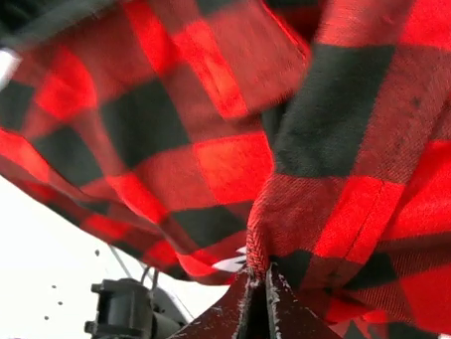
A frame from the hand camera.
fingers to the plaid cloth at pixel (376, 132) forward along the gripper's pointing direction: 2.7 centimeters
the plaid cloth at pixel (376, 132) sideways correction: 4.0 centimeters to the right
